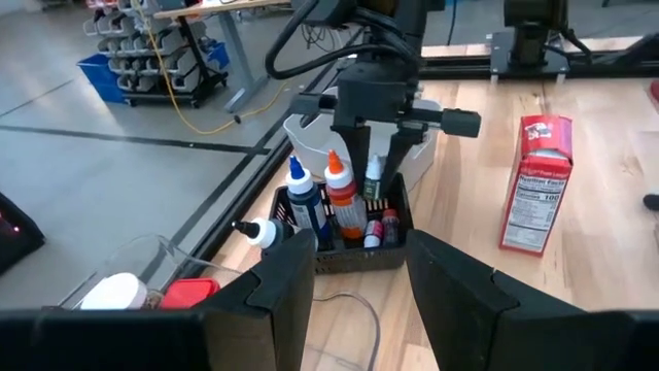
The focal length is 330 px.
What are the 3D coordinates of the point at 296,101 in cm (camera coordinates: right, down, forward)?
(-3.5, -8.5, 32.6)

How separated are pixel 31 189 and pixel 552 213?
309.7 centimetres

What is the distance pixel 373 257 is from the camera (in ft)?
1.12

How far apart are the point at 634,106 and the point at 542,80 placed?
144 mm

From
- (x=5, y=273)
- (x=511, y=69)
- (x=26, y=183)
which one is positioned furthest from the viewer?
(x=26, y=183)

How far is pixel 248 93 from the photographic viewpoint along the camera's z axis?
291.3cm

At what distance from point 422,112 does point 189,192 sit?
6.338 ft

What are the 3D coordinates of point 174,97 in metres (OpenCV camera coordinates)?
(-1.359, -0.784, 2.855)

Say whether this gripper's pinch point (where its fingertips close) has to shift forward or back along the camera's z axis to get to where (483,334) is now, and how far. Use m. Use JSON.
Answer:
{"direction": "back", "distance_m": 0.047}

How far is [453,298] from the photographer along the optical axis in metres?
0.07

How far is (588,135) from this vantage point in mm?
467

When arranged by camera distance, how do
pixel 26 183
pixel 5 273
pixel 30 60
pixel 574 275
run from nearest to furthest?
1. pixel 574 275
2. pixel 5 273
3. pixel 26 183
4. pixel 30 60

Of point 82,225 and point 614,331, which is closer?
point 614,331

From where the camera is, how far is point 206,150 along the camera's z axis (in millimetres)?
2331

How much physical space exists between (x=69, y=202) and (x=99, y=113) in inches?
55.75

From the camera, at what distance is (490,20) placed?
127.89 inches

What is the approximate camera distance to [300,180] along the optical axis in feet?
1.14

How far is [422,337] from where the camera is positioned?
30.1 centimetres

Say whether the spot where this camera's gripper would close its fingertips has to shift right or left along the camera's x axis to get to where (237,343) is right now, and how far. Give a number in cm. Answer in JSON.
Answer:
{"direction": "left", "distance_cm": 2.3}

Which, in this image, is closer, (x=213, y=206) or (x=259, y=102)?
(x=213, y=206)

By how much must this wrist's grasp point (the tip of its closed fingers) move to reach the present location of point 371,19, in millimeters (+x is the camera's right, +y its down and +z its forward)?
(21, -155, 156)

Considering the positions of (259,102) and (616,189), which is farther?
(259,102)

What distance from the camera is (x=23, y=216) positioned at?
1.78 m

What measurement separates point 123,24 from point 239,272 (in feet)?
9.83

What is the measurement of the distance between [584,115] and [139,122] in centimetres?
317.9

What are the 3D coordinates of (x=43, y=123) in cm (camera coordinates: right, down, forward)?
(-283.6, -64.1, 323.9)

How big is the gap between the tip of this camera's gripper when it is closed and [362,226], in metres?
0.28
